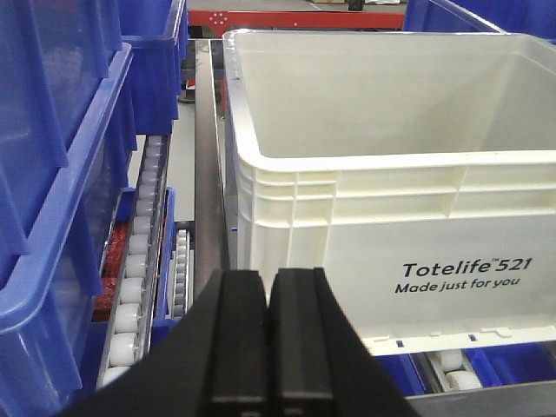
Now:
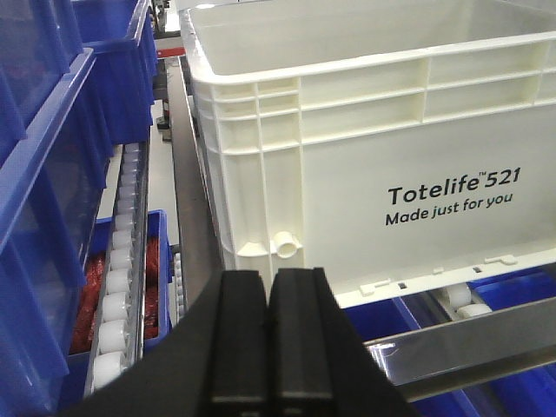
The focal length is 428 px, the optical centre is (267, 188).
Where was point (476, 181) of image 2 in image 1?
[488, 265]
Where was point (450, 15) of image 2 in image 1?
[491, 67]
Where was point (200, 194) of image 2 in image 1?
[218, 209]
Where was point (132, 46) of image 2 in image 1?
[169, 45]
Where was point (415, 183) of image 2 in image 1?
[430, 262]
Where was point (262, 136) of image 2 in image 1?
[295, 214]
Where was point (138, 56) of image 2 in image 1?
[173, 55]
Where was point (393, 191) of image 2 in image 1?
[408, 266]
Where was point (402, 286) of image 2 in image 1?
[400, 344]
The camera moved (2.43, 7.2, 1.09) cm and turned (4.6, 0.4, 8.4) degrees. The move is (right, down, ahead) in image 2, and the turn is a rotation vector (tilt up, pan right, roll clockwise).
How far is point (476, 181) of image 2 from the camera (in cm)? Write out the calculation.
In image 1: (488, 265)
Lens distortion: small
With the camera's turn undone = (488, 265) rotated by (-4.6, -0.4, -8.4) degrees = (499, 267)
Parallax in y = 267 - 181 = 86 px
Pixels from centre = 267 - 188 = 79 px
Depth = (focal length · move down - pixels from centre · move ahead) / parallax = (428 · 7.2 - 79 · 1.09) / 86 = (3081.6 - 86.11) / 86 = 2995.49 / 86 = 34.8 cm
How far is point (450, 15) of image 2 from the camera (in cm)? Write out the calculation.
In image 1: (491, 67)
Lens distortion: small
With the camera's turn undone = (491, 67) rotated by (-4.6, -0.4, -8.4) degrees = (465, 73)
Parallax in y = 73 - 15 = 58 px
Pixels from centre = 73 - 188 = -115 px
Depth = (focal length · move down - pixels from centre · move ahead) / parallax = (428 · 7.2 - (-115) · 1.09) / 58 = (3081.6 - (-125.35)) / 58 = 3206.95 / 58 = 55.3 cm
